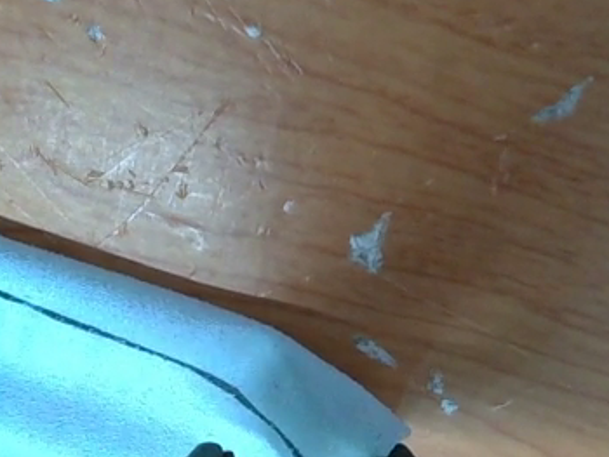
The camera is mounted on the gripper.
please estimate depth for pixel x=7, y=202
[centimetres]
=> 9.9
How far away from the viewer does pixel x=515, y=435 sit in centimetres?
=> 10.3
Has pixel x=568, y=291 got more than 23 cm of space between it and the camera? Reply YES or NO.
=> NO
does the camera sit more than 6 cm from pixel x=374, y=332
Reply YES or NO.
=> YES
camera to pixel x=430, y=430 distance pls
[centimetres]
=> 10.5
